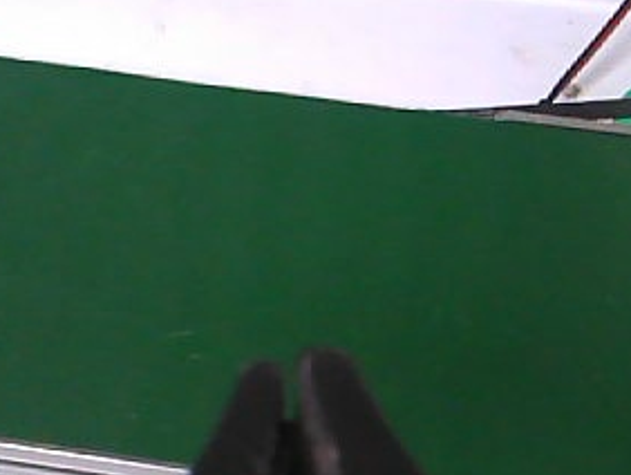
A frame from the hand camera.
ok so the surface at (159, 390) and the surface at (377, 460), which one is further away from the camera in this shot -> surface at (159, 390)
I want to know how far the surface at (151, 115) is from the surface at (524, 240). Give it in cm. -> 13.6
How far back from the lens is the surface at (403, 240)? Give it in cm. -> 36.3
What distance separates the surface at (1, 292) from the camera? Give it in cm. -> 33.9
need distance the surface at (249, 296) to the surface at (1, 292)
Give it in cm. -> 7.6
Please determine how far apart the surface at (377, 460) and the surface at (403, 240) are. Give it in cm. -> 27.4
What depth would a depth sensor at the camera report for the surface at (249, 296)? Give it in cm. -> 34.5
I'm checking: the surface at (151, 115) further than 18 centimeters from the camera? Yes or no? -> yes
